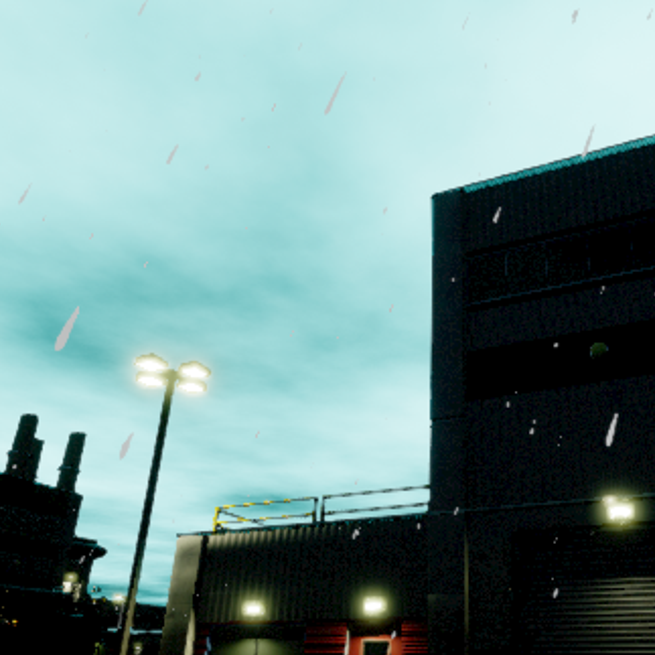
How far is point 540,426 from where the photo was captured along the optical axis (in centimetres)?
1538

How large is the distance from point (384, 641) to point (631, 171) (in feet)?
46.4

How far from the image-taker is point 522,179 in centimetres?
1924

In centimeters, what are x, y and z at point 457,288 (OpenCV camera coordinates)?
(385, -108, 1839)

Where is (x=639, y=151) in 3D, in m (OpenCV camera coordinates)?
(8.85, -4.95, 17.54)

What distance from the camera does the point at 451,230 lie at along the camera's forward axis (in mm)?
19490

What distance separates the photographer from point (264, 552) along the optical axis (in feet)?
59.0

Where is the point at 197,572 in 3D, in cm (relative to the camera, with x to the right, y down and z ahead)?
(-349, 698, 1861)

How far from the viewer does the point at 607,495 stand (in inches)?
542

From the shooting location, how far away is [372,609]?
50.5 feet

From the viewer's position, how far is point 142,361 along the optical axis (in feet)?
68.4

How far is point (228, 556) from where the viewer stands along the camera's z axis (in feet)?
60.9

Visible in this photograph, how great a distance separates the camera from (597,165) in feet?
59.3

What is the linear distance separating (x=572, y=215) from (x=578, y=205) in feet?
1.16
